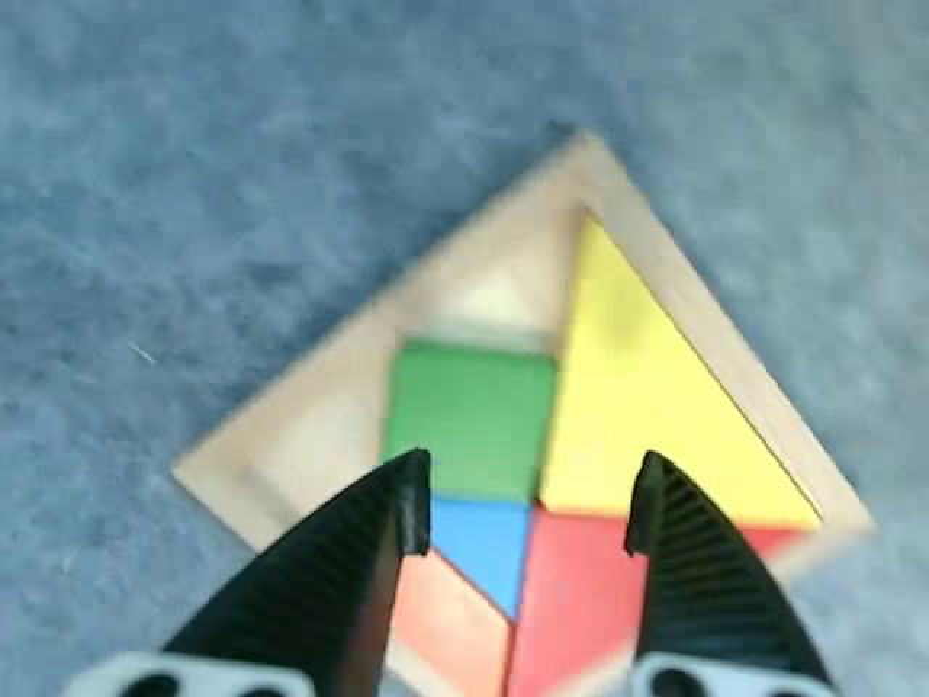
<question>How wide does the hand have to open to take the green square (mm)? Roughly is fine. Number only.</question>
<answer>35</answer>
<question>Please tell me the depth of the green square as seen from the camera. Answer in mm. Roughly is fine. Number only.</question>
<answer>145</answer>
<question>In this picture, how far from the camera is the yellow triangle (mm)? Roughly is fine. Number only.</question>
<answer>145</answer>
